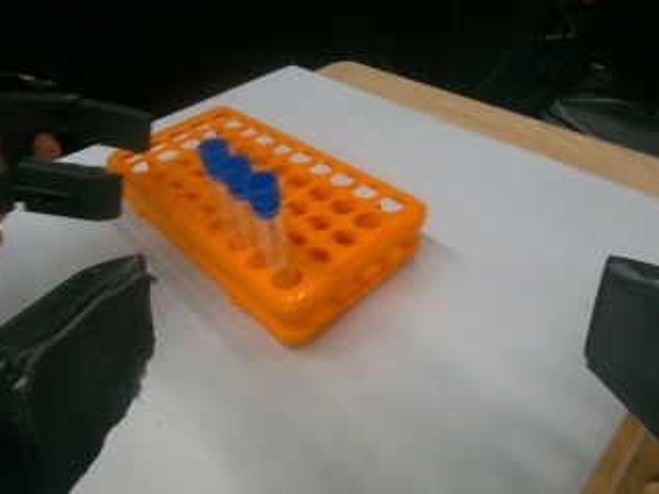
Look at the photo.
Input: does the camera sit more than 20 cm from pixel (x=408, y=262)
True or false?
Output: True
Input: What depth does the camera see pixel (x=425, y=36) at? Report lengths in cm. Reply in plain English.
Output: Roughly 150.2 cm.
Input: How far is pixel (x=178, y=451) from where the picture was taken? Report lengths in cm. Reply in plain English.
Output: The camera is 23.0 cm from pixel (x=178, y=451).
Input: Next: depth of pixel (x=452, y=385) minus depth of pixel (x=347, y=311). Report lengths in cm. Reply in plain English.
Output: Something like -4.3 cm.
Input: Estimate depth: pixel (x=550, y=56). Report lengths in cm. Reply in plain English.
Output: Maybe 161.1 cm.
